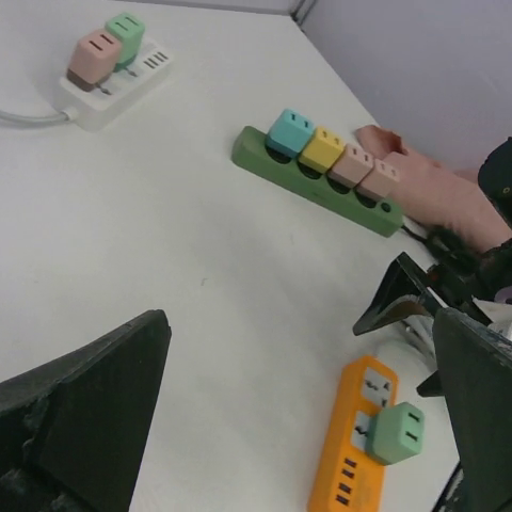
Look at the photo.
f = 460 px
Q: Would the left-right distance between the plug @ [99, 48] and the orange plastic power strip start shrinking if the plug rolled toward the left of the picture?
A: no
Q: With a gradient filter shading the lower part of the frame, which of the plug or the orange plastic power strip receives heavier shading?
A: the orange plastic power strip
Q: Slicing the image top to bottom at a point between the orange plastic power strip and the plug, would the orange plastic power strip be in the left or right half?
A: right
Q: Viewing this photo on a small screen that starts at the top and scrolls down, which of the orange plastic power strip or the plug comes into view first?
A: the plug
